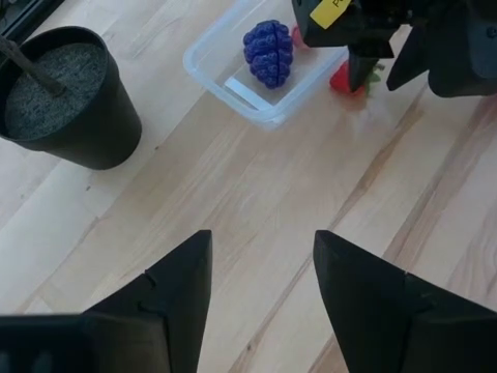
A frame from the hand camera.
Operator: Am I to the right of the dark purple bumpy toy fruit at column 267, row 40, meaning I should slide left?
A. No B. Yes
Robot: A. No
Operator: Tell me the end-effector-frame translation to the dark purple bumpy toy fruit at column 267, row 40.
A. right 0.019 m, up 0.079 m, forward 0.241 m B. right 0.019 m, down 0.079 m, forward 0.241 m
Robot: A. right 0.019 m, up 0.079 m, forward 0.241 m
